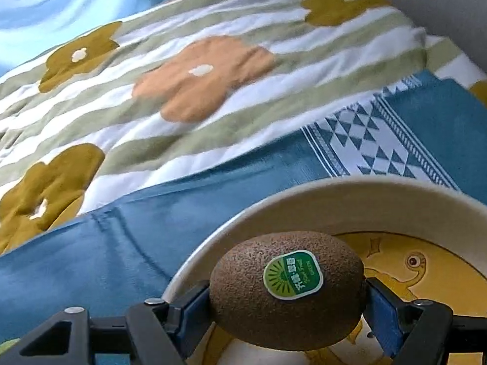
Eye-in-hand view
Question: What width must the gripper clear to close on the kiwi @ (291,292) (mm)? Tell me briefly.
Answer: Somewhere near 54 millimetres.

